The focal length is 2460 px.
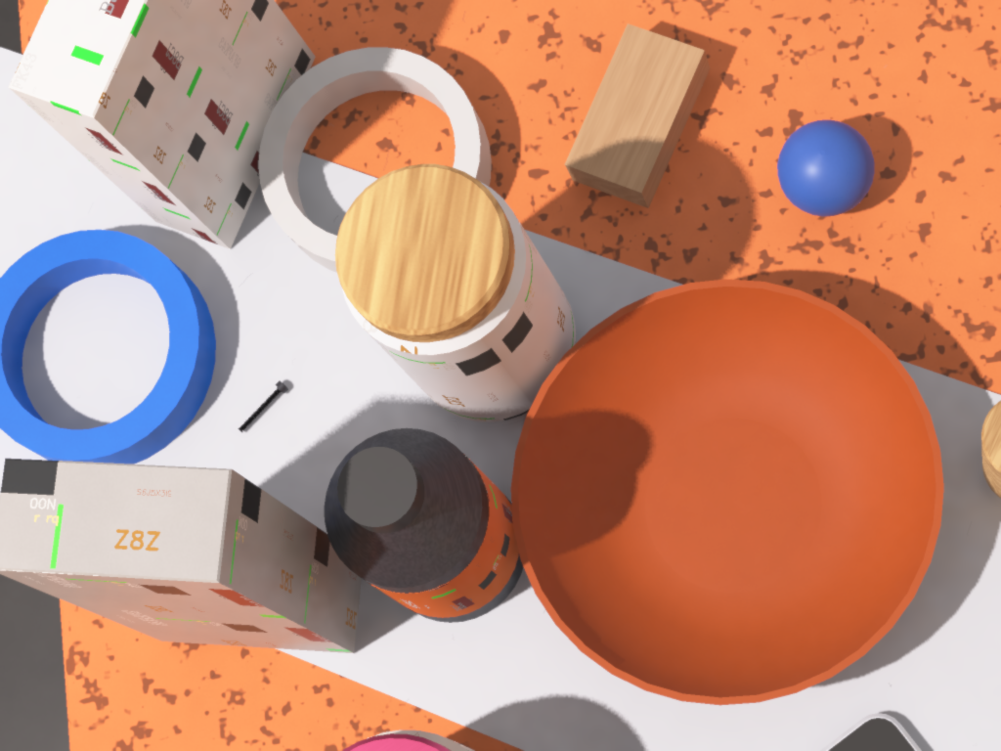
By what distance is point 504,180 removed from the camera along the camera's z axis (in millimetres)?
1061

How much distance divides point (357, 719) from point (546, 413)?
151 millimetres

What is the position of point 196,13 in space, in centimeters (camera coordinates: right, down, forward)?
(-11.9, -14.2, 96.4)

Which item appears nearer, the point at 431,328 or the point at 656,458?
the point at 431,328

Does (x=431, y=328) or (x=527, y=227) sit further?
(x=527, y=227)

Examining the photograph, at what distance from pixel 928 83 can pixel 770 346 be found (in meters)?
0.14

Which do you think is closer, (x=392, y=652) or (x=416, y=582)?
(x=416, y=582)

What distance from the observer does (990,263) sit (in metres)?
1.01

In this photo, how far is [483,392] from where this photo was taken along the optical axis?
3.216ft

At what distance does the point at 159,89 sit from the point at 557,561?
24.5cm

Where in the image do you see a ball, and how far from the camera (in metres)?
(825, 168), 0.994 metres

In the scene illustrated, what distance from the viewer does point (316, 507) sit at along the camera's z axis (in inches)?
40.98

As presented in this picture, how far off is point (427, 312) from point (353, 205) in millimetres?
52

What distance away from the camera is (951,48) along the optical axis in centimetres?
103.6

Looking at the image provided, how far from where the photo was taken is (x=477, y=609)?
1.00 meters

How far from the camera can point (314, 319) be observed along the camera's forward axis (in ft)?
3.48

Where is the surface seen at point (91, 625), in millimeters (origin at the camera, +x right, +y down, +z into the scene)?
(-175, 107, 1049)

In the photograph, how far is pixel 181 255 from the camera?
3.545 ft
